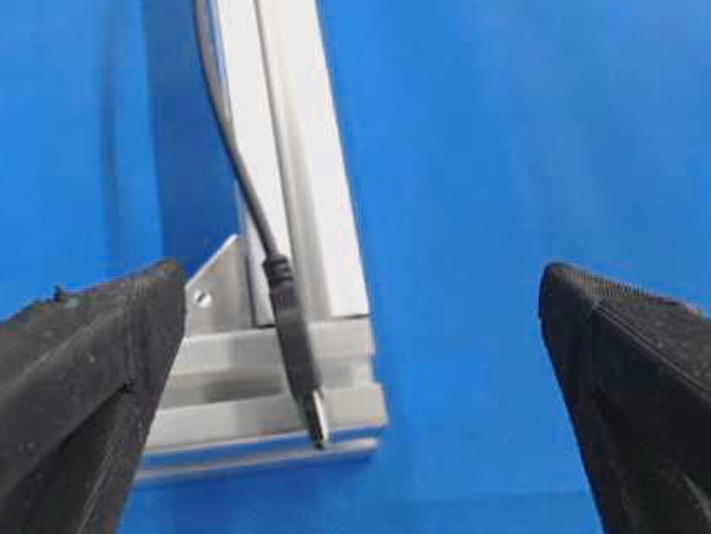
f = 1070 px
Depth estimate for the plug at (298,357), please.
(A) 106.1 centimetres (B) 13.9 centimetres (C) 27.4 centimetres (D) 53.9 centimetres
C
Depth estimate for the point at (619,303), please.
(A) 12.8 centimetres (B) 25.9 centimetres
A
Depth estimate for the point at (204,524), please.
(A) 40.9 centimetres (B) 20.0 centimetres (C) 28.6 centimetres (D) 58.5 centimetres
C
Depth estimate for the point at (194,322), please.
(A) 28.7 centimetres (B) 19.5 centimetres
A
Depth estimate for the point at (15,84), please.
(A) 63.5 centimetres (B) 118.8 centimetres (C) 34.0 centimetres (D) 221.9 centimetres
C
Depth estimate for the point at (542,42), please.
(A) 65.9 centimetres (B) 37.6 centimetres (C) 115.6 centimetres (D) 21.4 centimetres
B
